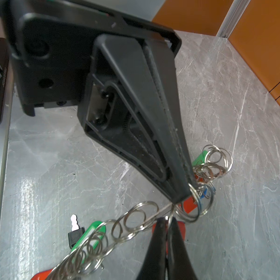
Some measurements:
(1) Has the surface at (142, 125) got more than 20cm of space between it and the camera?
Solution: no
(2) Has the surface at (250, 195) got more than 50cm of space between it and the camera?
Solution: no
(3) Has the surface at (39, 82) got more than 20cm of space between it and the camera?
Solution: no
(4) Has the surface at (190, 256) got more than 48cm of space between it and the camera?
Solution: no
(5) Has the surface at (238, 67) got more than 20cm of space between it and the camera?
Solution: yes
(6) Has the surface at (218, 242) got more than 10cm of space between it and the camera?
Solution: yes
